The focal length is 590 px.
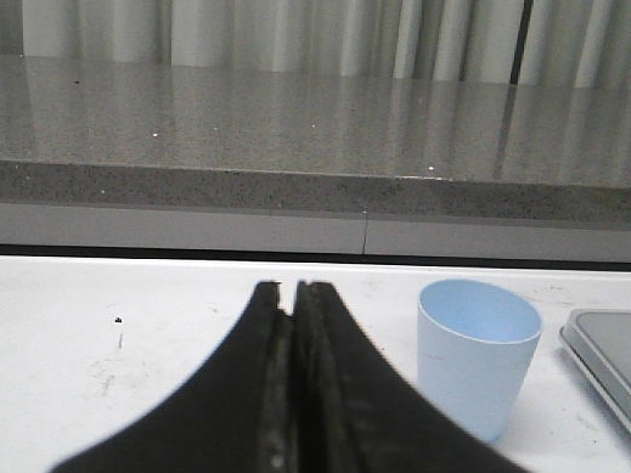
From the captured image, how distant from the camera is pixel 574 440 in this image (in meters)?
0.403

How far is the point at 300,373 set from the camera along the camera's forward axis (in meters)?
0.104

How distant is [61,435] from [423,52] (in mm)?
1018

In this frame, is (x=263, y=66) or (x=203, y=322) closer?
(x=203, y=322)

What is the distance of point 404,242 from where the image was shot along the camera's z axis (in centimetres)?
61.8

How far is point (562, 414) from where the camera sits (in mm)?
426

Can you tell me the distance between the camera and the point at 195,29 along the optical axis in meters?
1.093

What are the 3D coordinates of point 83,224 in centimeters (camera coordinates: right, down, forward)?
(-22.6, -1.2, 57.7)

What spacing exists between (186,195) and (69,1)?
0.721 m

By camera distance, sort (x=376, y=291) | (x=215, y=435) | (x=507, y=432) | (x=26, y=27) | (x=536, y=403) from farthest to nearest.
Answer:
(x=26, y=27), (x=376, y=291), (x=536, y=403), (x=507, y=432), (x=215, y=435)

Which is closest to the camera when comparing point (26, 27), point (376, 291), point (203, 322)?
point (203, 322)

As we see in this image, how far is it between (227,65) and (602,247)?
78.9 cm

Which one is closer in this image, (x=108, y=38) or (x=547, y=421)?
(x=547, y=421)

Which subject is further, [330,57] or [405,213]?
[330,57]

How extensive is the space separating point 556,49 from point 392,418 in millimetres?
1279

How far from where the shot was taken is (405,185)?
0.580 meters

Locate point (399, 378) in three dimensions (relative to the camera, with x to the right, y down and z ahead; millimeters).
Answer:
(11, 19, 84)

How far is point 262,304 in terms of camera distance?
11.2cm

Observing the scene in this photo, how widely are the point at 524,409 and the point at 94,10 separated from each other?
102.2cm

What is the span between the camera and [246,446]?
0.064 m

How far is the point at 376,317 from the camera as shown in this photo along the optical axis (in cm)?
52.2

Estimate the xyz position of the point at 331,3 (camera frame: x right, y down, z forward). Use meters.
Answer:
(0.031, -0.448, 1.119)

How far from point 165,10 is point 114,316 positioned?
2.668ft
